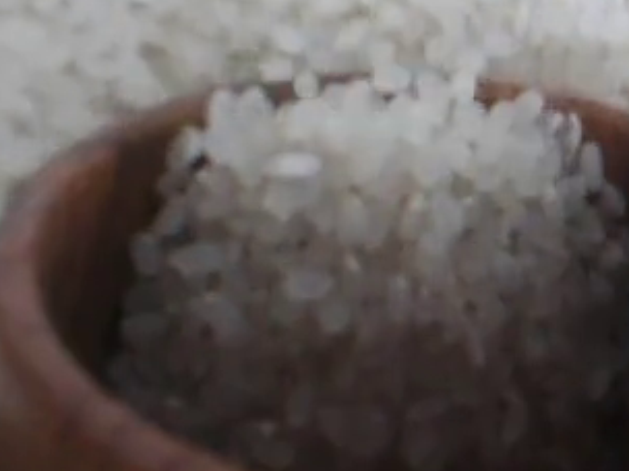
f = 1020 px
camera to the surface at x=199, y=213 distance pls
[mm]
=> The depth is 104 millimetres.
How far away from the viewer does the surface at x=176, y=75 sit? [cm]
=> Looks like 11.8 centimetres.
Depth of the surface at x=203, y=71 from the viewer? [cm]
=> Approximately 11.8 centimetres.
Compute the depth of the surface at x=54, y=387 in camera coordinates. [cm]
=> It's about 7.0 centimetres away.
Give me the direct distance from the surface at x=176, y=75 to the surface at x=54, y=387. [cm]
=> It comes to 5.6 centimetres.
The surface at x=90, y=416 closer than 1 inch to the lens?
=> No
